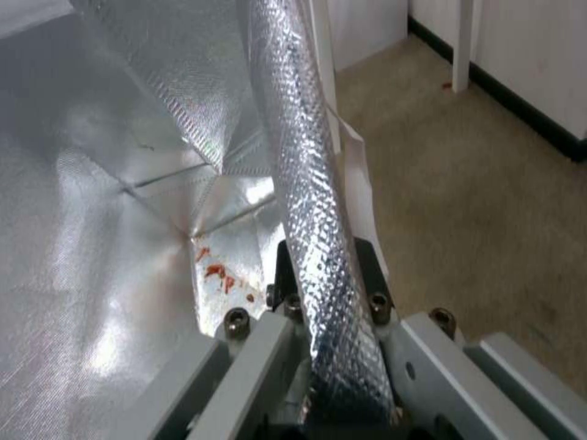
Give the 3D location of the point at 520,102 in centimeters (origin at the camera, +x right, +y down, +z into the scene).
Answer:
(74.0, -29.7, 96.3)

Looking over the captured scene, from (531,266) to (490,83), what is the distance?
584mm

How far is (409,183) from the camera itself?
3.209ft

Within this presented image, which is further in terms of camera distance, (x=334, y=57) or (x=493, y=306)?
(x=334, y=57)

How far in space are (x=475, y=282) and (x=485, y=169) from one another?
1.056 feet

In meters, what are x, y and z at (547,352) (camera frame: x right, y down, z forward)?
(0.537, 0.208, 0.627)

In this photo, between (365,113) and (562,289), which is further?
(365,113)

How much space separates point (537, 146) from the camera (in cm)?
90.5

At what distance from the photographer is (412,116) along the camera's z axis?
114.1cm

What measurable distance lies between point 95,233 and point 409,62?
4.595ft

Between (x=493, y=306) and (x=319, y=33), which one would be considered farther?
(x=319, y=33)

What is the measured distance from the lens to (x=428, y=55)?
131.5cm

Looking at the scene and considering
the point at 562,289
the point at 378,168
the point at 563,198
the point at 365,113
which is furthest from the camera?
the point at 365,113

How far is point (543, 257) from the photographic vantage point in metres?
0.733

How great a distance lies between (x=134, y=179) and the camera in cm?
25.5

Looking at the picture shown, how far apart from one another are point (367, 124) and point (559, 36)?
1.935 ft

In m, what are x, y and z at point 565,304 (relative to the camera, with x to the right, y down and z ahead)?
(0.612, 0.139, 0.666)

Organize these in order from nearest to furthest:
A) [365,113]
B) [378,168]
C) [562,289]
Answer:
[562,289]
[378,168]
[365,113]

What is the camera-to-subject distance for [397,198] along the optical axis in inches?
37.86

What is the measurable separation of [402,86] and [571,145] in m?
0.595

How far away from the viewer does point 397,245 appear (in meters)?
0.868

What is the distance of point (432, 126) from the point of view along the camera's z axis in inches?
42.59

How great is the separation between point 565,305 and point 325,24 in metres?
0.817
